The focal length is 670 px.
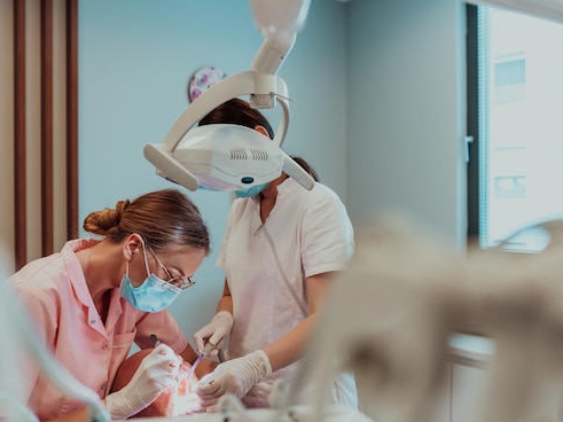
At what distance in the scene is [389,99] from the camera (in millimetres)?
4030

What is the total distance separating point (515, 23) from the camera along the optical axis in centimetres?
343

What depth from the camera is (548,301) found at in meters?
0.23

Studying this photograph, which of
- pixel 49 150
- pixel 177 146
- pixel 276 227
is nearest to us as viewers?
pixel 177 146

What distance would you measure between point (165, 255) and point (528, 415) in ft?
5.30

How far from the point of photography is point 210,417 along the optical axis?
2.15ft

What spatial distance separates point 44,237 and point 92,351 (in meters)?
1.66

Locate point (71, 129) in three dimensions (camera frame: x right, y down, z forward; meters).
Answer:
(-0.99, -0.39, 3.20)

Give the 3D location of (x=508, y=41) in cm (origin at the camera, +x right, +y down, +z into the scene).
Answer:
(119, -89, 344)

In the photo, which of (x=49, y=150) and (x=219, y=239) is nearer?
(x=49, y=150)

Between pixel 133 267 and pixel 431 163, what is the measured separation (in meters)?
2.37

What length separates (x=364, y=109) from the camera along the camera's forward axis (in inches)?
167

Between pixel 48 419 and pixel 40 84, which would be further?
pixel 40 84

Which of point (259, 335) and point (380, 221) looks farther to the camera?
point (259, 335)

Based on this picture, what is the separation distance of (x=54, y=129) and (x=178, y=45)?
84cm

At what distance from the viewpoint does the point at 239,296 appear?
1.99 m

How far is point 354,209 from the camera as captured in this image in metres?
4.29

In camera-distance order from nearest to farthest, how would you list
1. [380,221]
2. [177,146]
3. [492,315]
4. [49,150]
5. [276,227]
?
[492,315]
[380,221]
[177,146]
[276,227]
[49,150]

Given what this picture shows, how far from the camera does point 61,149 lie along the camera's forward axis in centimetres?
322

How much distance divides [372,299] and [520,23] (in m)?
3.53

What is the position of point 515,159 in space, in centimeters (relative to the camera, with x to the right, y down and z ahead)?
(122, -27, 344)

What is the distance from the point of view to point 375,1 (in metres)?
4.13

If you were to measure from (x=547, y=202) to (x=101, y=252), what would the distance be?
235 cm
